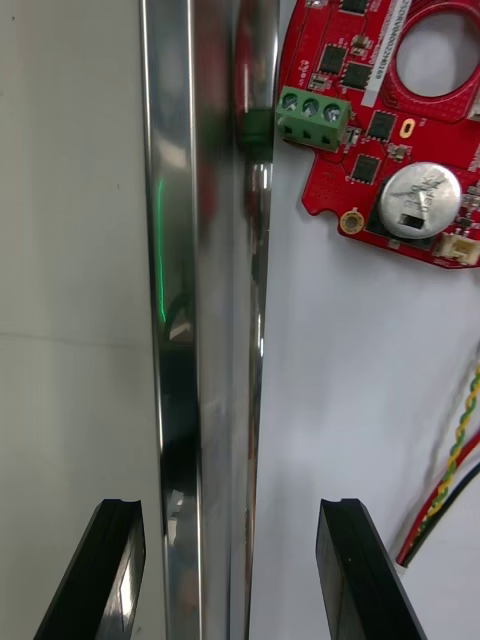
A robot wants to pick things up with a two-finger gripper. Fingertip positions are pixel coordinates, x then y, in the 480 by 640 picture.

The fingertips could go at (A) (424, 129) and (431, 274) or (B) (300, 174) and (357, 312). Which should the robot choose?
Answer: A

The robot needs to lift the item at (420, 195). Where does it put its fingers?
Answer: [[375, 132], [440, 279]]

